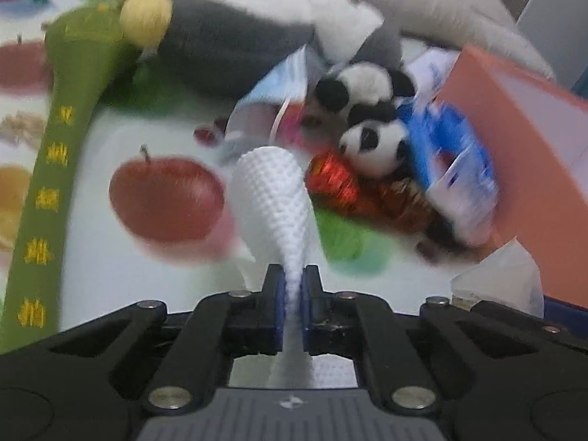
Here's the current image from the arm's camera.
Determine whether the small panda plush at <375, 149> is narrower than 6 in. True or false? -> True.
